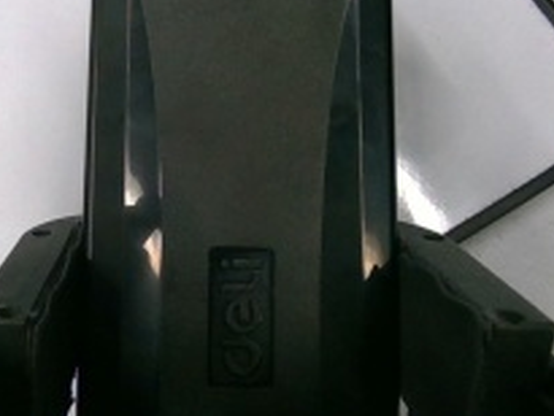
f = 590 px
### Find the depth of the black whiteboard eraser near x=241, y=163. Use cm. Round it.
8 cm

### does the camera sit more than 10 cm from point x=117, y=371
nope

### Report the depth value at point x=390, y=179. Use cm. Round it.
8 cm

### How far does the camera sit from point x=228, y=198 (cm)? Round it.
8 cm

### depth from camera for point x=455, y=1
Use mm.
139 mm

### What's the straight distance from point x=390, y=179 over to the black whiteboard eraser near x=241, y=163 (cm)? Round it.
2 cm

